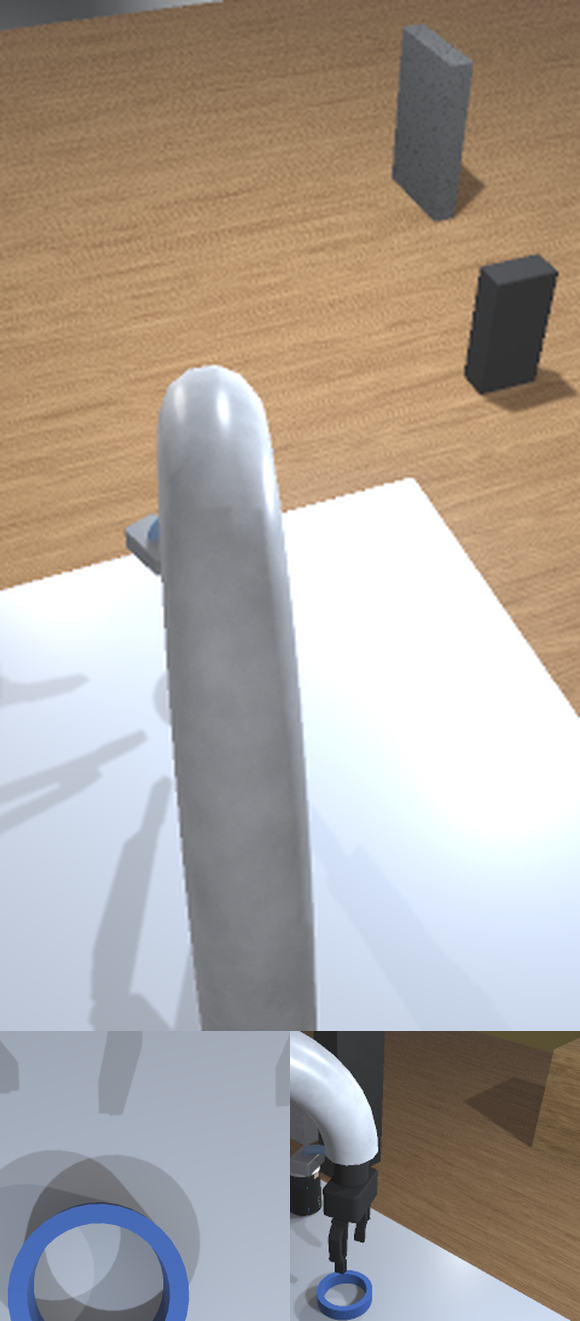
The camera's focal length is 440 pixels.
[request] How far does the camera sit from the spot at pixel (x=232, y=1265)? Round it. Tell me briefly.
[reply] 10 in, roughly.
[request] What's the camera depth reading for the spot at pixel (x=32, y=1196)? Round it. Tell me briefly.
[reply] About 10 in.
[request] Report the depth value at the spot at pixel (x=44, y=1236). Round it. Tell me briefly.
[reply] 9 in or so.
